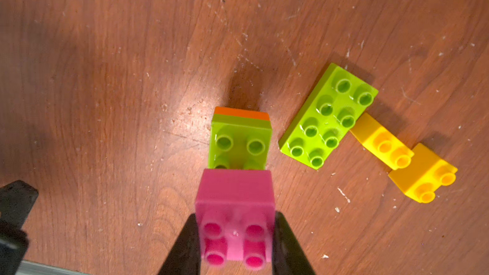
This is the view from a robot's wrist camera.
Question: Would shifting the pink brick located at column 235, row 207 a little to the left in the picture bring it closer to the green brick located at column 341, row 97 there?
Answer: no

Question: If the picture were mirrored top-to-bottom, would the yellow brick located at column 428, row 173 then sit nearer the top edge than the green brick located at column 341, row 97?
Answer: yes

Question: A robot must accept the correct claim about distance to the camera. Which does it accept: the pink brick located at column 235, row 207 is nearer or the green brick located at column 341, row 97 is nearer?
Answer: the pink brick is nearer

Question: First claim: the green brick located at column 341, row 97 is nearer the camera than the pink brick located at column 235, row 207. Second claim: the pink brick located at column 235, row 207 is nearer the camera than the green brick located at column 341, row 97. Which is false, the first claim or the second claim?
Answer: the first claim

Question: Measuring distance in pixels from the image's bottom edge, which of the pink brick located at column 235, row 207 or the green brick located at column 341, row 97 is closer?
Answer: the pink brick

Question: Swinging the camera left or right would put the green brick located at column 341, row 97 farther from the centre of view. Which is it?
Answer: left

